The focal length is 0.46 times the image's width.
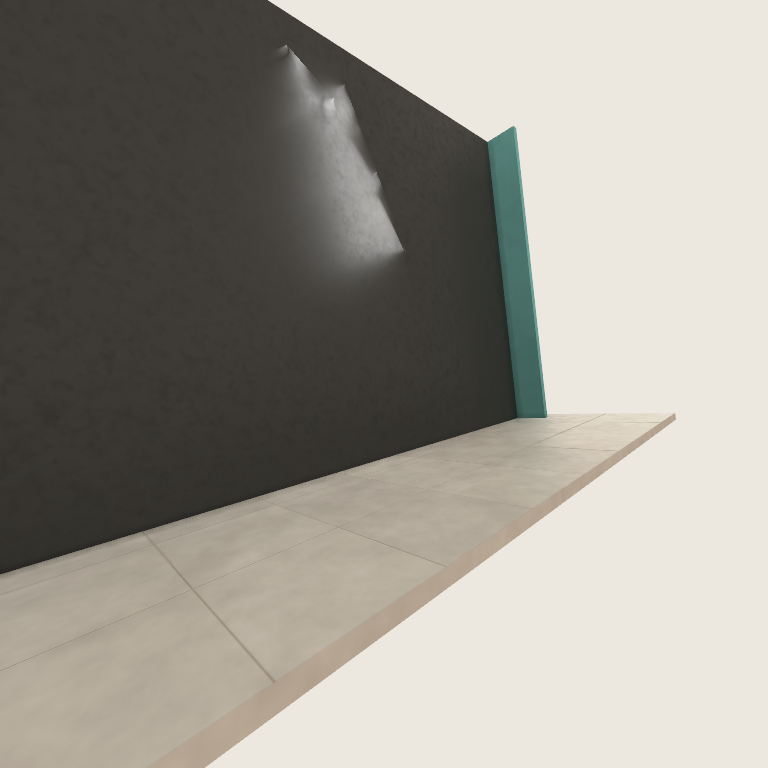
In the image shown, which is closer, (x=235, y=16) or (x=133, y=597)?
(x=133, y=597)

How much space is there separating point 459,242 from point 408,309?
34.67 inches

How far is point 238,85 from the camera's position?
180.0 centimetres

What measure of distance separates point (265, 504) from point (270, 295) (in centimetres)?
98.0

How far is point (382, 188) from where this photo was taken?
7.918 ft

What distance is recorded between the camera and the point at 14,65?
49.79 inches

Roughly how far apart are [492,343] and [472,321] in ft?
1.046

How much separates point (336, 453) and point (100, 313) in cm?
120.5

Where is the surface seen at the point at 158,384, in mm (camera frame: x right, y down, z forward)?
(-896, 2, 1486)

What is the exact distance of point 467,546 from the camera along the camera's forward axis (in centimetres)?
100.2

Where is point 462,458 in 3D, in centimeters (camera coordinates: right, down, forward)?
(42.7, 40.5, 203.4)

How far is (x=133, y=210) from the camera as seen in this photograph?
146.9 cm

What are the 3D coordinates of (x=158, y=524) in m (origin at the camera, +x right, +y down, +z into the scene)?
(-0.876, 0.546, 1.453)

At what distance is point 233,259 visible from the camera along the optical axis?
172.4 cm

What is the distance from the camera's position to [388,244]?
2415 mm

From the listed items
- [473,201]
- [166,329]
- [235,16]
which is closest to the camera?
[166,329]

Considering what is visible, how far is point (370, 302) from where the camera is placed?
2.275m

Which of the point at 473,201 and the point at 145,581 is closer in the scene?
the point at 145,581

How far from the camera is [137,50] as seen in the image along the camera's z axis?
1518 millimetres

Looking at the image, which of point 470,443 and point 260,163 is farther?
point 470,443

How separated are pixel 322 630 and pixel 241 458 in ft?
3.628

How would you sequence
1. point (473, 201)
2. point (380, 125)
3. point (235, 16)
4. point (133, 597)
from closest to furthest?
point (133, 597) < point (235, 16) < point (380, 125) < point (473, 201)

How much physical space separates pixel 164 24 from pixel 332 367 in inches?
64.90
